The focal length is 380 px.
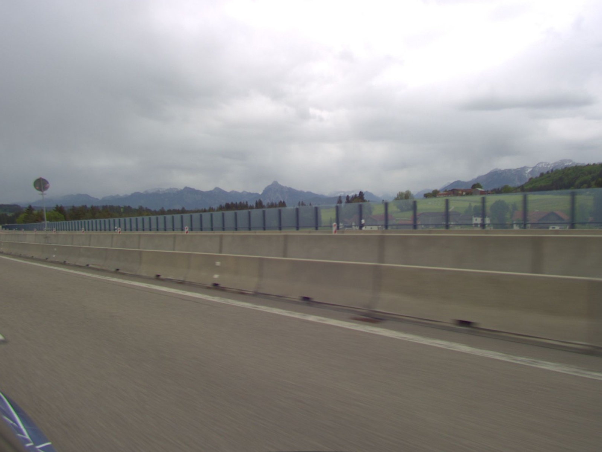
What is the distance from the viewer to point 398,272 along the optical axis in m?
6.06

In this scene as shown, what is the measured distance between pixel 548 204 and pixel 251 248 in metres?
15.3

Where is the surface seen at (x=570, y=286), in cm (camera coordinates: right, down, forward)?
(330, 72, 450)

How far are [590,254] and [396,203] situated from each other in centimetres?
1820

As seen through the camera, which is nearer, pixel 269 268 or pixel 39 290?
pixel 269 268

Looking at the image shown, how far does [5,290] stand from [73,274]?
362cm

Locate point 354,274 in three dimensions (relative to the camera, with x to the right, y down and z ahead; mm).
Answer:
(953, 841, 6670)

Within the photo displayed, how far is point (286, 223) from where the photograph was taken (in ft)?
99.9

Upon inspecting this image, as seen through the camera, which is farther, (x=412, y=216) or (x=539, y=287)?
(x=412, y=216)

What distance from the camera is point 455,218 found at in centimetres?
2118

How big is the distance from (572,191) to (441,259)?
14380mm

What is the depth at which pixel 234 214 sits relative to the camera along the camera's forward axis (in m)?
35.0

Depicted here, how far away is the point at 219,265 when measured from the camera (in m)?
9.42

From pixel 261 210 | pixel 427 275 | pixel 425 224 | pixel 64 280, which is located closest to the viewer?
pixel 427 275

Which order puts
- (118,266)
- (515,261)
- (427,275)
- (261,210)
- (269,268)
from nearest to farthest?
(427,275) → (515,261) → (269,268) → (118,266) → (261,210)

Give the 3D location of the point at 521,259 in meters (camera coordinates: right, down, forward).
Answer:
(3.78, 0.55, 6.33)

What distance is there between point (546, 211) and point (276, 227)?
19327mm

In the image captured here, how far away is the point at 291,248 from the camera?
10.1 m

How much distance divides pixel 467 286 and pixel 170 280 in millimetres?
8132

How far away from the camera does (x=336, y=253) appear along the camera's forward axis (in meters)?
9.01

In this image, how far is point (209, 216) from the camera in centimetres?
3820

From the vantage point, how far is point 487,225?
65.3 ft
